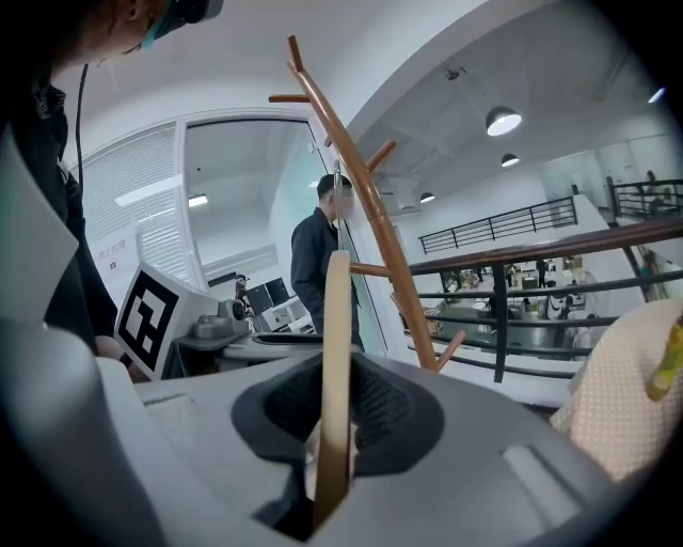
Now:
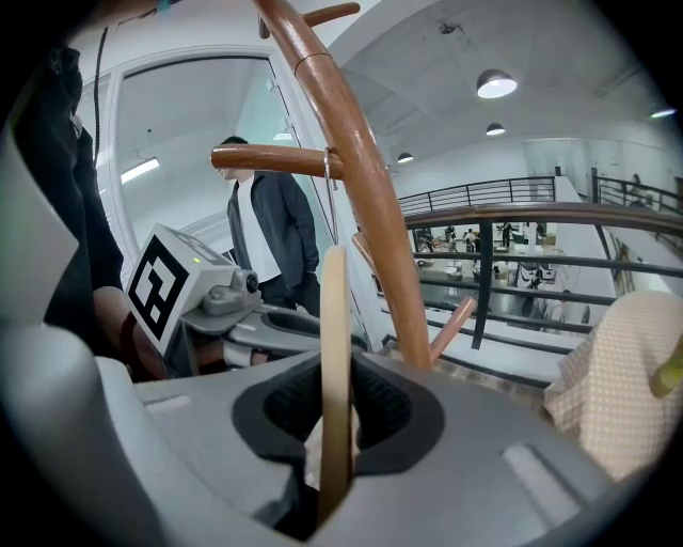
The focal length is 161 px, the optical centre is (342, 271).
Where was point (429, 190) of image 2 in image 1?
[452, 226]
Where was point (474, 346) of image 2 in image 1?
[496, 380]
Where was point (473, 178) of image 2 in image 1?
[494, 211]
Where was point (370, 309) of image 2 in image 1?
[398, 346]
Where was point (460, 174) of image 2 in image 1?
[482, 208]
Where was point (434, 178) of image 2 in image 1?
[457, 214]
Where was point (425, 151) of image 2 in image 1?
[445, 189]
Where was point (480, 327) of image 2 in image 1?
[501, 360]
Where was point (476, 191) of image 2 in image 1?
[499, 223]
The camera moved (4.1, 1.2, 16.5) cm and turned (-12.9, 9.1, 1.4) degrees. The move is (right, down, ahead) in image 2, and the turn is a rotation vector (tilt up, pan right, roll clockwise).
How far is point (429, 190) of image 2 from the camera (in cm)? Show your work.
Same point in image 1: (452, 226)
Lens distortion: too large to triangulate
Depth by eye: about 566.8 cm
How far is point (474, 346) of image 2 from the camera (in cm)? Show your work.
Same point in image 1: (496, 380)
Lens distortion: too large to triangulate
Depth by eye: about 87.5 cm
